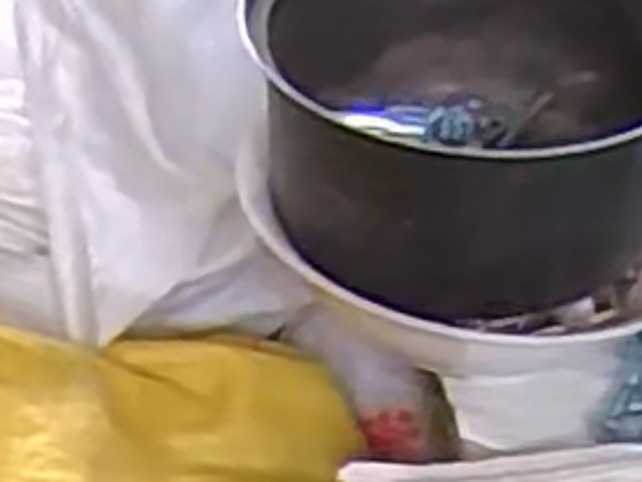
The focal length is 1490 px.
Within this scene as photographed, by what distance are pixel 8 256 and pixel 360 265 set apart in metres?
0.20

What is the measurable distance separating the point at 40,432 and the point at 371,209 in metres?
0.14

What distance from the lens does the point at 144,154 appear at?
63.4cm

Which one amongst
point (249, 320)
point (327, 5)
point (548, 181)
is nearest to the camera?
point (548, 181)

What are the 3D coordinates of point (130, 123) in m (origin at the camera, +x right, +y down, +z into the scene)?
(-0.079, -0.049, 0.631)

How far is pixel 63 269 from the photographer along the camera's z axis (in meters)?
0.63

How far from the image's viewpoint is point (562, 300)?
56.0 centimetres

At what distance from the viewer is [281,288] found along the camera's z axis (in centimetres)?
69.6

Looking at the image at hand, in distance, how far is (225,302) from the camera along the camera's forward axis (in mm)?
709

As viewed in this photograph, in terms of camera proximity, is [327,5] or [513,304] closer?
[513,304]

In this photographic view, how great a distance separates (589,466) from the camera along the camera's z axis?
54.3 centimetres

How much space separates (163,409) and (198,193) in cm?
9.4

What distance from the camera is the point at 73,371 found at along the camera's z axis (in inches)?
22.01

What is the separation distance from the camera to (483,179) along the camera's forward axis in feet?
1.63

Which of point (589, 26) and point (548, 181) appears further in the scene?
point (589, 26)

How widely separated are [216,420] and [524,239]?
174 millimetres

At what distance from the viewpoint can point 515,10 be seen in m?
0.66

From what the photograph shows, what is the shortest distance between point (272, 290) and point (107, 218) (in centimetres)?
10.8

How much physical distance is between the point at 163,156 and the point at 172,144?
18mm

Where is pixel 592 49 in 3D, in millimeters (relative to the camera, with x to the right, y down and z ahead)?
(122, -86, 672)

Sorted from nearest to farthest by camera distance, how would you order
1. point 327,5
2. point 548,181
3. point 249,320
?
point 548,181 → point 327,5 → point 249,320

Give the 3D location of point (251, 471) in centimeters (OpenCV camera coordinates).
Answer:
(-2.8, 9.4, 61.1)
